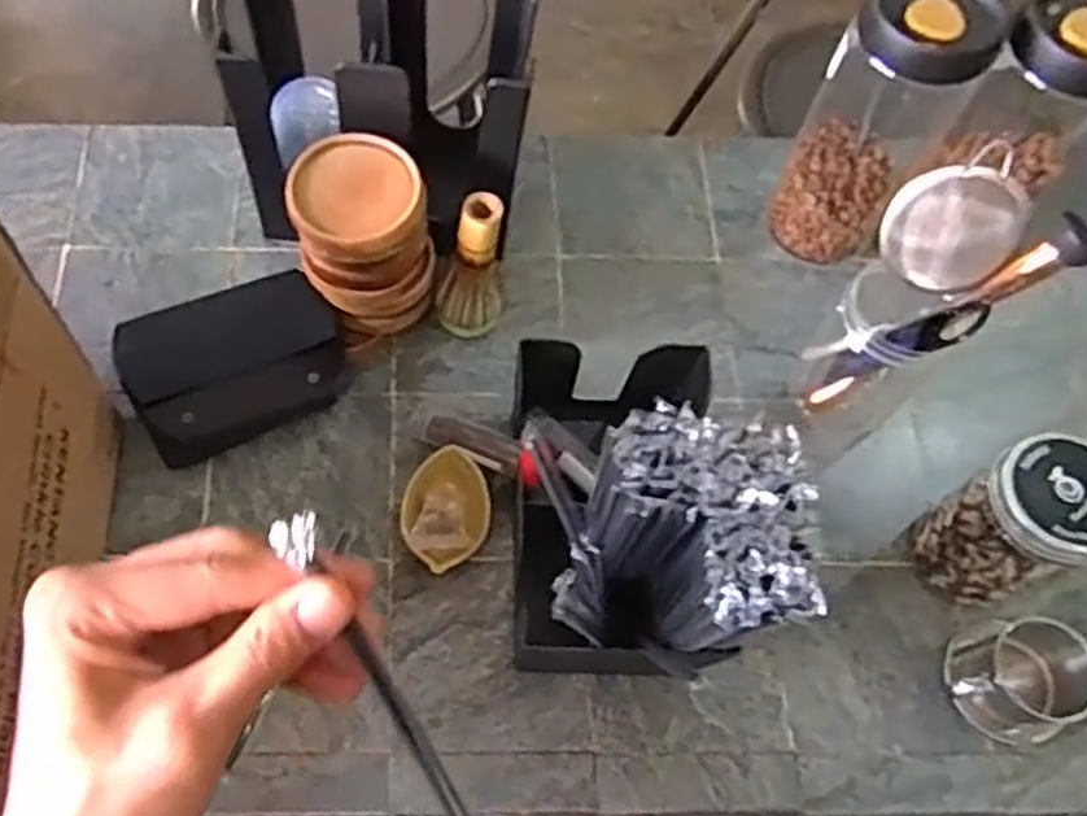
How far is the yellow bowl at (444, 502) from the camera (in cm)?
69.8
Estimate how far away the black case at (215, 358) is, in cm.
73.9
